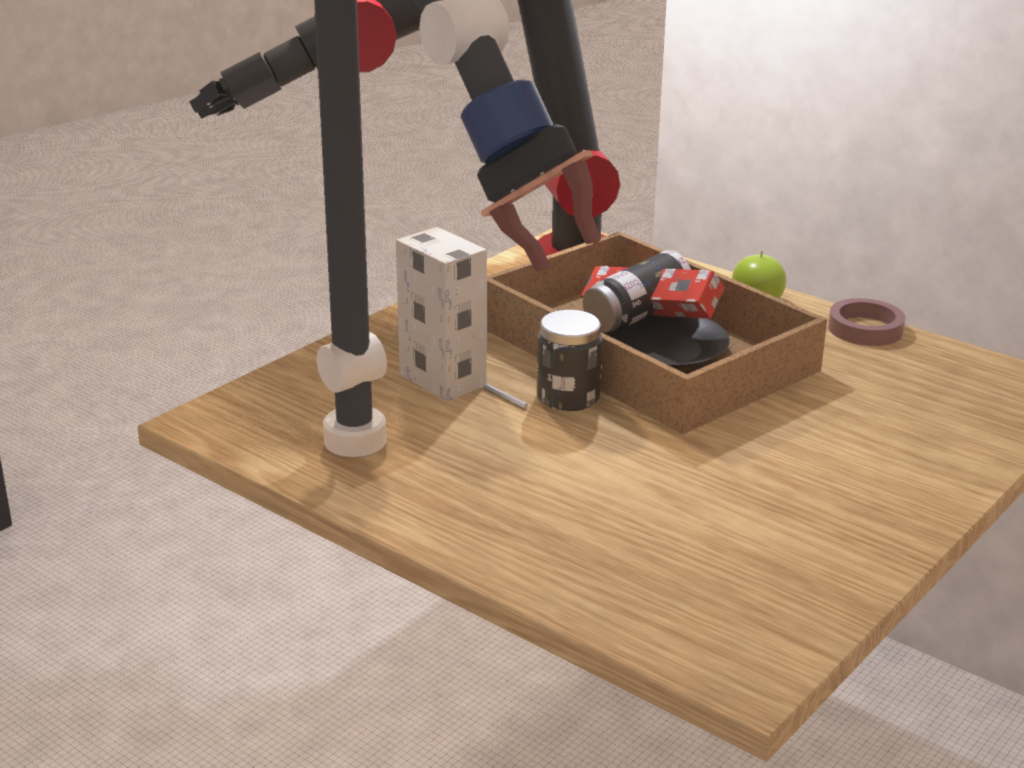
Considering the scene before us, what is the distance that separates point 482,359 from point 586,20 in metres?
4.793

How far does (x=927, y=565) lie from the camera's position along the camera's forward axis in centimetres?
155.2

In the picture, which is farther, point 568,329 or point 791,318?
point 791,318

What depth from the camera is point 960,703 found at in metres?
2.480

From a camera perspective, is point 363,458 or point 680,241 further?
point 680,241

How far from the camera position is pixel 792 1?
2300 millimetres

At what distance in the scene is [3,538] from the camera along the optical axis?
2.882 meters

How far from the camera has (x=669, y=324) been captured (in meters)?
2.026

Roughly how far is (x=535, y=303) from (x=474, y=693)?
0.839 meters

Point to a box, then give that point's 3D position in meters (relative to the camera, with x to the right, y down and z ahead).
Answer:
[442,312], at (-0.084, -0.087, 1.801)

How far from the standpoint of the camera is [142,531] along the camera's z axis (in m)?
2.908

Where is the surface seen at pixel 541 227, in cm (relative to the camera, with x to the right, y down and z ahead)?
(8.6, -45.4, 431.4)

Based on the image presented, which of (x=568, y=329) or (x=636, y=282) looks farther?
(x=636, y=282)

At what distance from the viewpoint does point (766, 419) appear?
5.980 feet

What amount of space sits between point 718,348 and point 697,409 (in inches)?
7.29

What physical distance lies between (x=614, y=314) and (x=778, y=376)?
8.92 inches

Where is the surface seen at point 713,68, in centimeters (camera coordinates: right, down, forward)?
(33.0, -51.6, 243.4)

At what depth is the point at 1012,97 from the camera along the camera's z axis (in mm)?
2135
